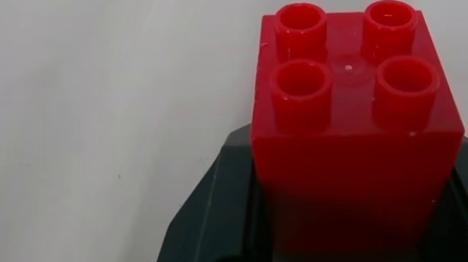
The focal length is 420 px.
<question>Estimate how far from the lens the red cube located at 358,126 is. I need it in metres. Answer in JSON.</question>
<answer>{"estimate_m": 0.061}</answer>
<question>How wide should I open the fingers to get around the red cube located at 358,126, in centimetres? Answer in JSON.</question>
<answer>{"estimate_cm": 3.1}</answer>
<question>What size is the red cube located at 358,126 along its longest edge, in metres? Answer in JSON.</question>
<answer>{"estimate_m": 0.047}</answer>
